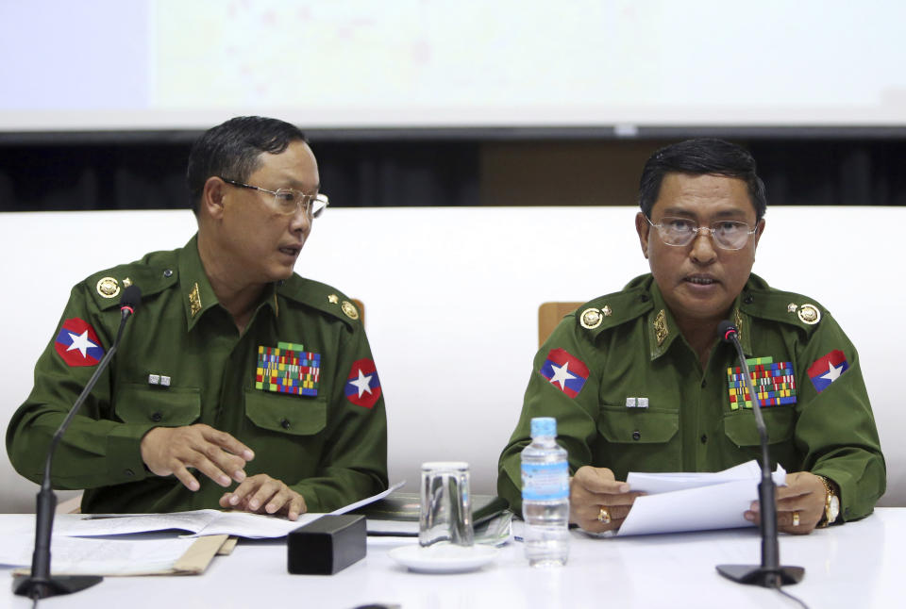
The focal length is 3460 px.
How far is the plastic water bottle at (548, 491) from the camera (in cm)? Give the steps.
Opposite edges: (545, 417), (545, 565)
Actual size parallel to the image plane ≈ 18.9 cm
Size in pixels = 565 − 417 = 148 px
Depth = focal length × actual size ÷ size in pixels = 3460 × 18.9 ÷ 148 = 441.9 cm
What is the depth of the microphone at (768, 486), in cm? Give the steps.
Opposite edges: (722, 324), (790, 586)
Actual size parallel to the image plane ≈ 33.8 cm
Size in pixels = √((790 − 722)² + (586 − 324)²) = 271 px
Depth = focal length × actual size ÷ size in pixels = 3460 × 33.8 ÷ 271 = 431.5 cm
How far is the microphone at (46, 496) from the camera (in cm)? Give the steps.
Opposite edges: (131, 285), (55, 596)
Actual size parallel to the image plane ≈ 39.7 cm
Size in pixels = √((131 − 55)² + (596 − 285)²) = 320 px
Depth = focal length × actual size ÷ size in pixels = 3460 × 39.7 ÷ 320 = 429.3 cm
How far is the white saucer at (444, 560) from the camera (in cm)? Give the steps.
Opposite edges: (390, 555), (497, 555)
Actual size parallel to the image plane ≈ 13.5 cm
Size in pixels = 497 − 390 = 107 px
Depth = focal length × actual size ÷ size in pixels = 3460 × 13.5 ÷ 107 = 436.5 cm
